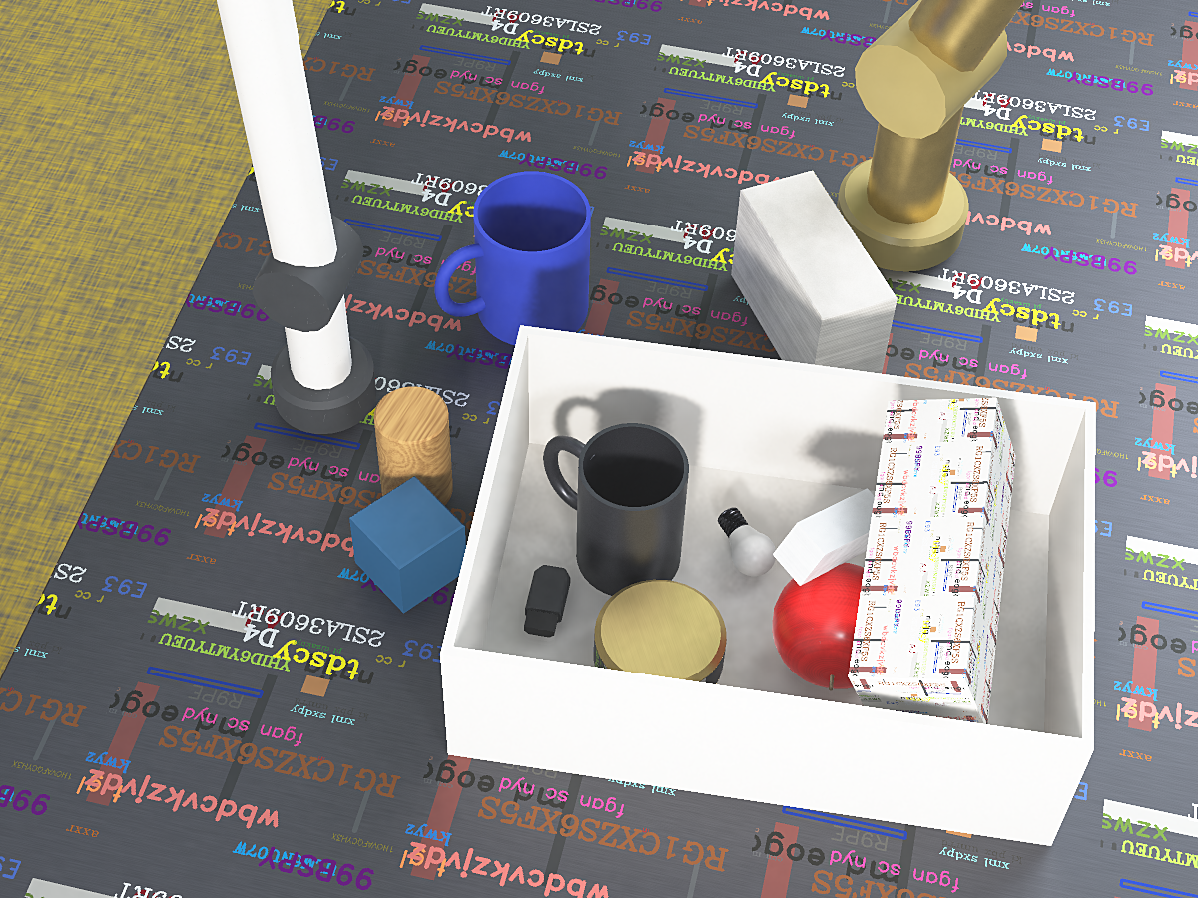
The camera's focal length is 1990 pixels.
the block located at (810, 276) / pixel (642, 487) distance (m)	0.2
est. distance the bulb located at (747, 544) to the can located at (661, 633) (m)	0.1
the can located at (661, 633) depth (from camera) (m)	1.3
the bulb located at (747, 544) z-depth (m)	1.3
the cylinder located at (414, 441) to pixel (849, 637) straight line (m)	0.3
additional distance pixel (313, 92) beyond pixel (460, 842) (m)	0.4
the cylinder located at (414, 441) distance from lens (m)	1.3
